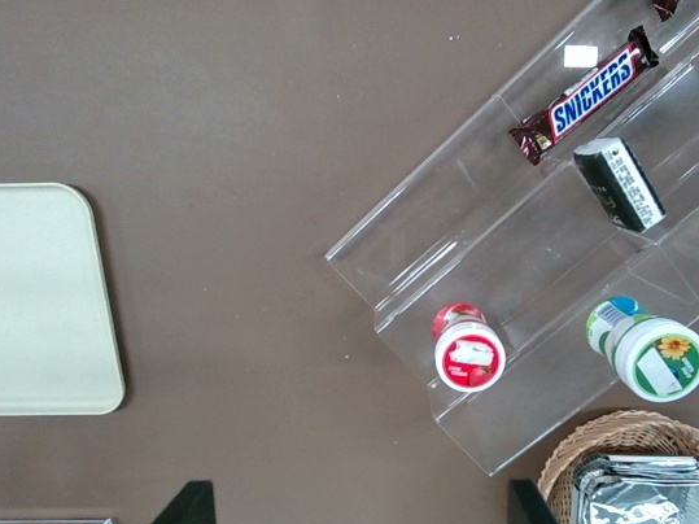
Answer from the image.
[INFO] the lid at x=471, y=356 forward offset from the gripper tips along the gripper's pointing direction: 23.8 cm
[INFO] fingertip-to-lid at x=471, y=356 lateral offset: Right by 6.8 cm
